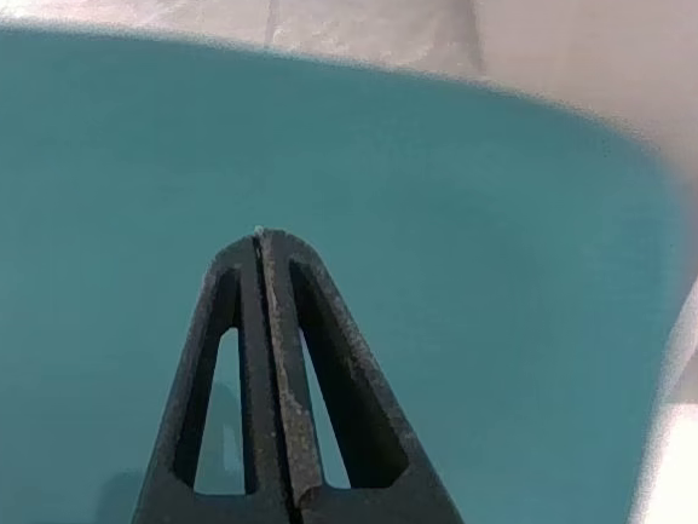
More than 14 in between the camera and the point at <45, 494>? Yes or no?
no
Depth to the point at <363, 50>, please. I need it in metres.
Looking through the camera, the point at <363, 50> is about 1.470 m away.
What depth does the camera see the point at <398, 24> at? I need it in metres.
The point at <398, 24> has a depth from the camera of 1.509 m.
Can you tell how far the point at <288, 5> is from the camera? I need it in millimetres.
From where the picture was taken, the point at <288, 5> is about 1589 mm away.
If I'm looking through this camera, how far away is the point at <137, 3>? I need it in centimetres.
The camera sees the point at <137, 3> at a depth of 166.5 cm.
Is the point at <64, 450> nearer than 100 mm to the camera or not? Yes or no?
no
